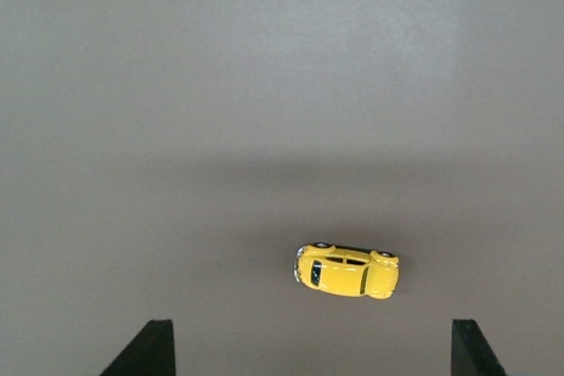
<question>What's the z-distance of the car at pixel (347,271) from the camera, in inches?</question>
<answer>18.6</answer>
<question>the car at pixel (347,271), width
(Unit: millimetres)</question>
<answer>49</answer>
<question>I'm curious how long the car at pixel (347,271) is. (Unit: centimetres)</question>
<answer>10.8</answer>
